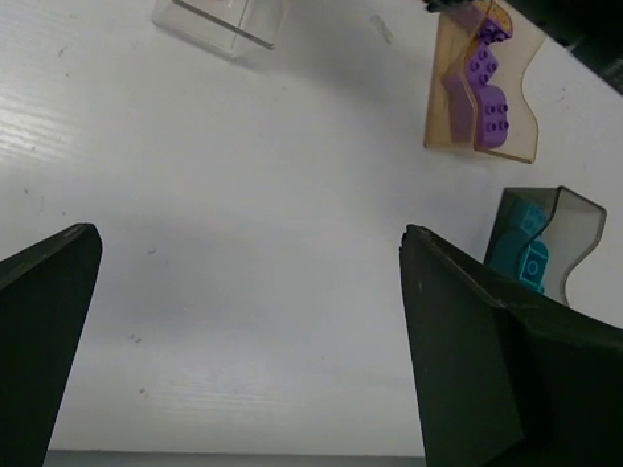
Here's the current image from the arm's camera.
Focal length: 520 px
<question>Looking at the image, how far left or right of the fingertips is the purple lego @ (x=491, y=134)?</question>
<answer>21.9 centimetres right, more or less.</answer>
<question>Along the approach axis only, how far from the fingertips to the purple lego @ (x=491, y=134)?</question>
<answer>25.5 centimetres more.</answer>
